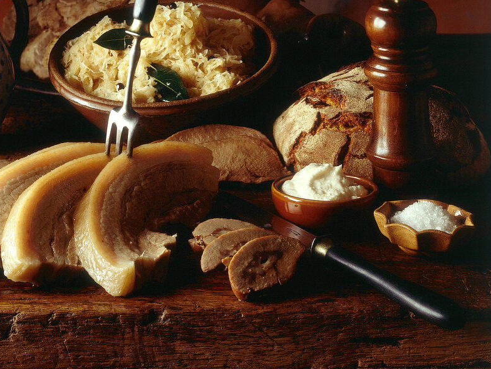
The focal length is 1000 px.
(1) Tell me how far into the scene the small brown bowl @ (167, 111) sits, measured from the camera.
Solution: Roughly 36.6 in
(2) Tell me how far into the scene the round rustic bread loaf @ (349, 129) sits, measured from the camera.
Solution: Roughly 35.6 in
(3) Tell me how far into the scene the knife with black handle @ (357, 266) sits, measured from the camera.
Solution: Roughly 29.0 in
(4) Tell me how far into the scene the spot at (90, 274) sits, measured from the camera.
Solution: Roughly 29.6 in
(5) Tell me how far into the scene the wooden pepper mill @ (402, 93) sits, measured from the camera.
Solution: Roughly 32.1 in
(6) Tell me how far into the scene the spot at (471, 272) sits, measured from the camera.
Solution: Roughly 30.2 in
